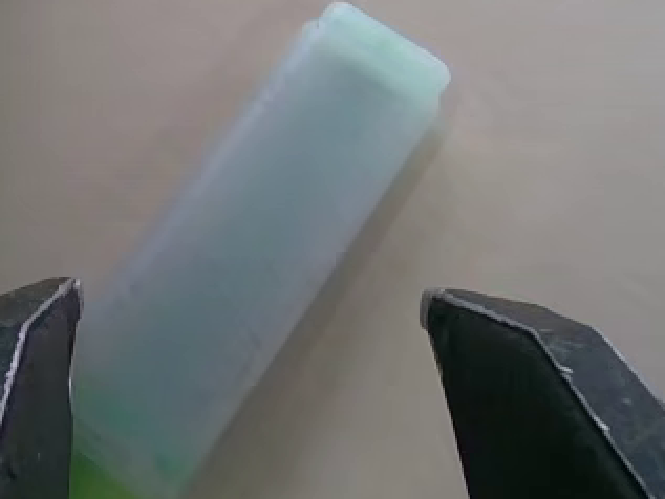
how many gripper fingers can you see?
Two gripper fingers are visible.
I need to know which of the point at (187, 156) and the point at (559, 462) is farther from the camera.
The point at (187, 156)
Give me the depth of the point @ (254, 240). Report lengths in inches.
Roughly 4.4in
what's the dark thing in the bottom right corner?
It's one of the gripper's fingers.
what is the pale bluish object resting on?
It's lying on a plain beige surface.
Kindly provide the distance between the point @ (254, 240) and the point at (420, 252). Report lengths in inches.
Roughly 1.1in
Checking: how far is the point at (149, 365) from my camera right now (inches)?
Roughly 4.0in
